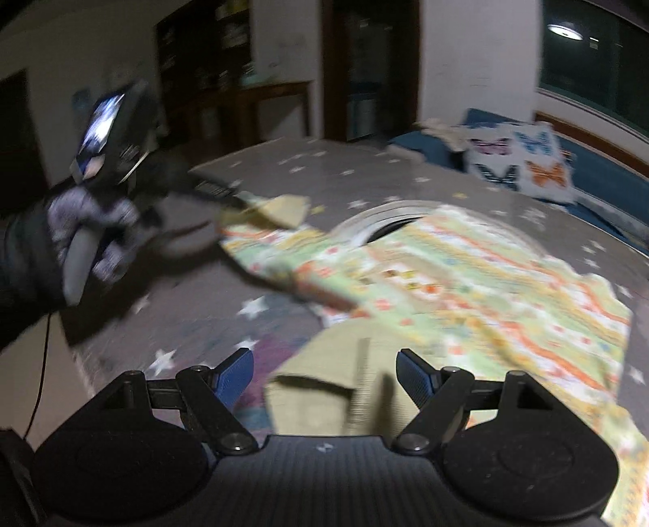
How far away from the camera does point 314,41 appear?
1898 millimetres

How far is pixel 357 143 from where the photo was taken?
10.042 ft

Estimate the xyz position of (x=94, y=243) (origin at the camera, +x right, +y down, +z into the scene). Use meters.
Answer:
(-0.192, -0.031, 0.199)

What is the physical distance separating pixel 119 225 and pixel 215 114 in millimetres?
4264

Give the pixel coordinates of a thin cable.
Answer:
[42, 373]

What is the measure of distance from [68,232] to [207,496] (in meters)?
0.252

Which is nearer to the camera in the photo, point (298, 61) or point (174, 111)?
point (298, 61)

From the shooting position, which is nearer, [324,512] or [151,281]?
[324,512]

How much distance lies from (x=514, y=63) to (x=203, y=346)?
2.113 meters

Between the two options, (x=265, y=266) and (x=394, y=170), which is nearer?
(x=265, y=266)

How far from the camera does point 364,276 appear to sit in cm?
28.3

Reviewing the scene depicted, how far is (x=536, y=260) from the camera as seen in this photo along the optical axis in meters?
0.327

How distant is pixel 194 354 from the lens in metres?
0.233

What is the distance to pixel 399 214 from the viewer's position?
408 mm

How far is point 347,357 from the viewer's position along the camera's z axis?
0.168 meters

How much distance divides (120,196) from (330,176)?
393 millimetres

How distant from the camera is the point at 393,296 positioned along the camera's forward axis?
266 millimetres

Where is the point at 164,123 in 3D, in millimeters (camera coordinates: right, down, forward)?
(-2339, -2305, 3543)
